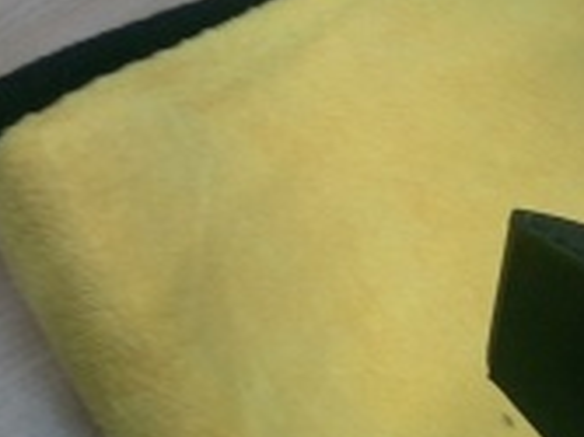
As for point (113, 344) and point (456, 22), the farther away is point (456, 22).
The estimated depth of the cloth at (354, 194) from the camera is 18.6 cm.
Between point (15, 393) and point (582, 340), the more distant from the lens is point (15, 393).
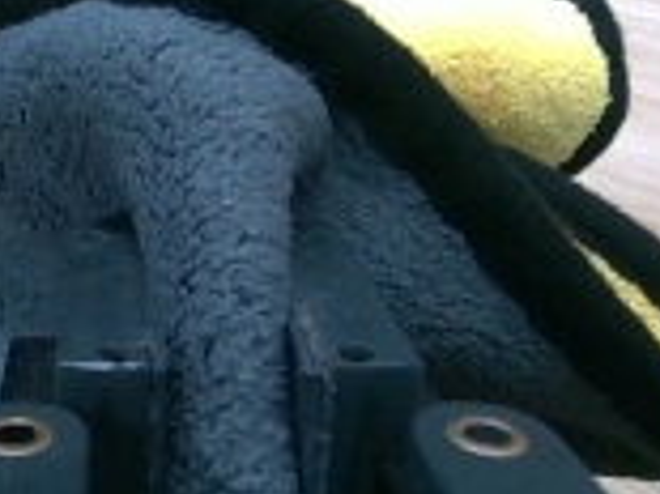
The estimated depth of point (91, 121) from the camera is 9.4 cm.
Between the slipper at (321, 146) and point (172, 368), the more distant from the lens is the slipper at (321, 146).
